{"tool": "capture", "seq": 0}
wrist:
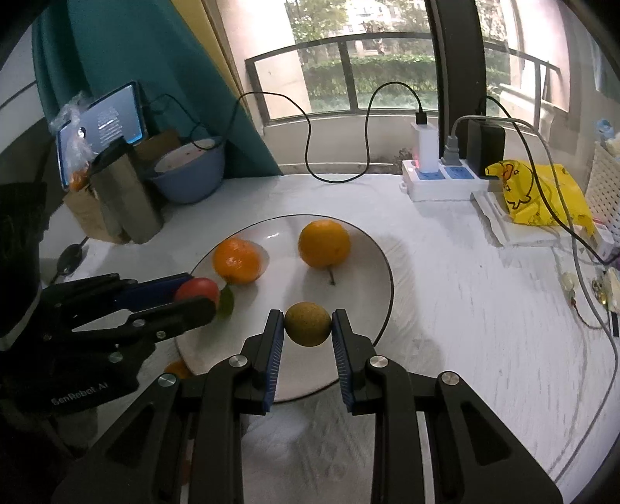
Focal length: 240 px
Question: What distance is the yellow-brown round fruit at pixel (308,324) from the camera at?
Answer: 11.3 cm.

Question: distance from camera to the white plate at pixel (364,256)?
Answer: 18.7 cm.

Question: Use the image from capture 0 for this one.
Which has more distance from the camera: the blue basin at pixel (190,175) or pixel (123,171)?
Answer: The blue basin at pixel (190,175).

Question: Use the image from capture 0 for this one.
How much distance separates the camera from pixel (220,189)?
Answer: 40.1 cm.

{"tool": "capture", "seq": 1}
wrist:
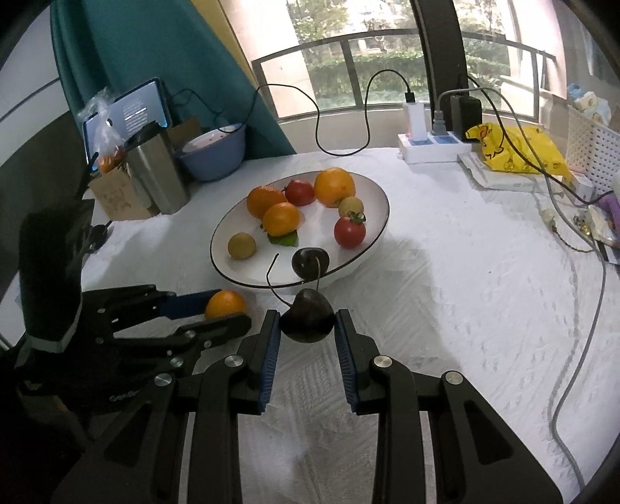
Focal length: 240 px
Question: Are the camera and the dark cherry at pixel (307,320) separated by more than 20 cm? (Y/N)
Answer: N.

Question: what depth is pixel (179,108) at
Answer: 46.5 cm.

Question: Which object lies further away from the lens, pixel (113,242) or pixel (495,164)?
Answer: Pixel (113,242).

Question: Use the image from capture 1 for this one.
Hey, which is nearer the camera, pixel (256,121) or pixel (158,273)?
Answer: Pixel (158,273).

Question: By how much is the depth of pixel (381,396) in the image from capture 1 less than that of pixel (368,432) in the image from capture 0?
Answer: 4.7 cm.

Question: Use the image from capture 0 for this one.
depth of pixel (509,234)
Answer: 16.8 cm.

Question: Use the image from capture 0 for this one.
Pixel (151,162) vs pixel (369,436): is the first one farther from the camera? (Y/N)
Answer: Y.

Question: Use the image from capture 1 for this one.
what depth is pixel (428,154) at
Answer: 28.6 cm.

